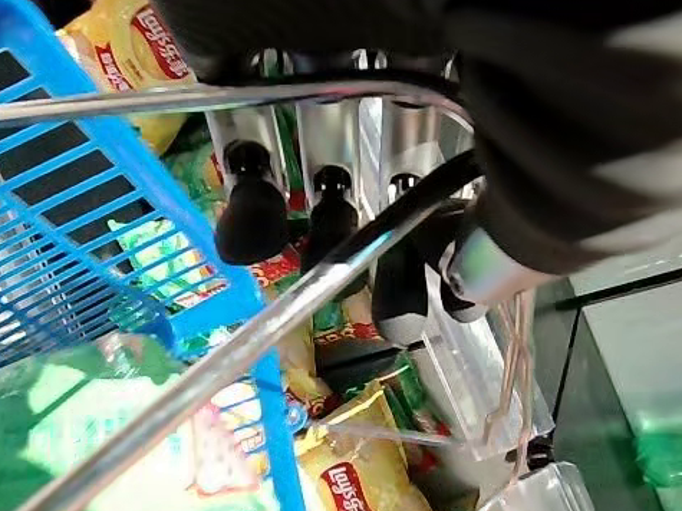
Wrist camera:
The distance between the camera and the surface at (553, 201) comes out to 65 millimeters.
The distance between the camera and the surface at (405, 142) comes out to 127 millimeters.
The distance between the camera and the surface at (432, 253) comes out to 114 millimeters.
